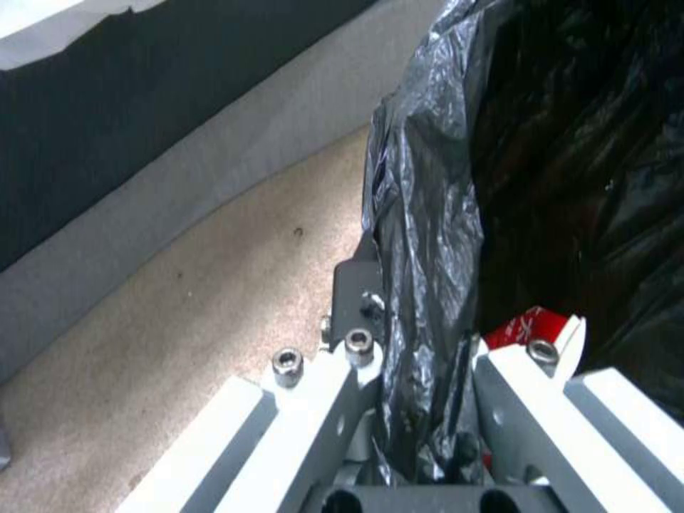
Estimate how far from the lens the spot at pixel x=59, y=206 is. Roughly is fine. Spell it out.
thirty-seven centimetres
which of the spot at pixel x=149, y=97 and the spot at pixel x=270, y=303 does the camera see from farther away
the spot at pixel x=270, y=303
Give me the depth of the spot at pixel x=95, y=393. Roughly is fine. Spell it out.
forty-nine centimetres
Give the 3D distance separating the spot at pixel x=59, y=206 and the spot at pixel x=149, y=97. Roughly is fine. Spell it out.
thirteen centimetres
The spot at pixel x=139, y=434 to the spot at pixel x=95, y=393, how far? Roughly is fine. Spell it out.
ten centimetres
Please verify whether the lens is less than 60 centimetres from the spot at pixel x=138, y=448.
yes
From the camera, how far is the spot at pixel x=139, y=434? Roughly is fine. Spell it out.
forty-five centimetres
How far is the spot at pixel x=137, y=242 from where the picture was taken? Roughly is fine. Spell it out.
fifty-six centimetres
